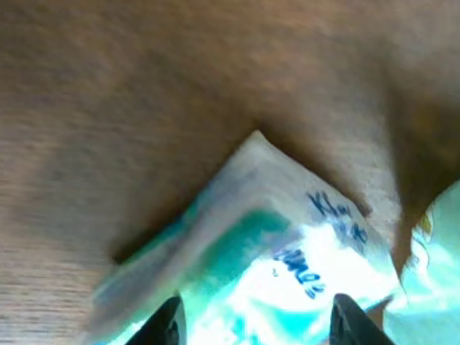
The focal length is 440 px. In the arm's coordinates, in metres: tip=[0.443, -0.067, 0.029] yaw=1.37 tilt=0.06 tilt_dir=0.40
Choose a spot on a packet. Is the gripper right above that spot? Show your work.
Packet: pixel (270, 246)
Spot straight below the gripper: (256, 297)
Gap right in the picture ≈ 0.002 m
Gap up in the picture ≈ 0.018 m
Picture right, in the arm's axes = (cos(yaw), sin(yaw)) = (cos(1.37), sin(1.37)) = (0.199, 0.980)
Picture up, in the arm's axes = (-sin(yaw), cos(yaw)) = (-0.980, 0.199)
Move = gap right * picture right + gap up * picture up = 0.002 * (0.199, 0.980) + 0.018 * (-0.980, 0.199) = (-0.017, 0.006) m
Goal = tip + move = (0.443, -0.067) + (-0.017, 0.006) = (0.426, -0.061) m
Length of the move = sqrt((-0.017)^2 + 0.006^2) = 0.018 m
Lined up (within 0.02 m)? 0.018 < 0.02, so yes
